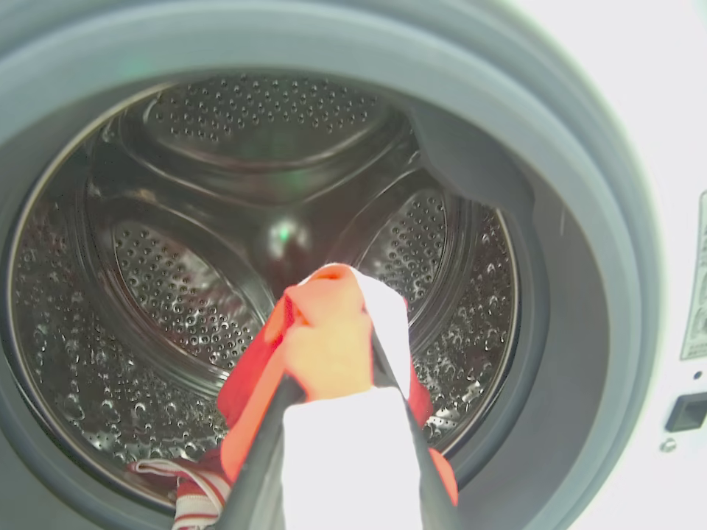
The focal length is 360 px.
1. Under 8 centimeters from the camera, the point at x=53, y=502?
No.
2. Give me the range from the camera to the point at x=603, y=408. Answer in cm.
12.7
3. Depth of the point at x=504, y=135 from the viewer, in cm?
8.6
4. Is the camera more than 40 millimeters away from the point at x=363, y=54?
Yes.
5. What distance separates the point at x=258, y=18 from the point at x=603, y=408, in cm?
15.9
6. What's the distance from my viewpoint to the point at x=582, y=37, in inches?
3.2
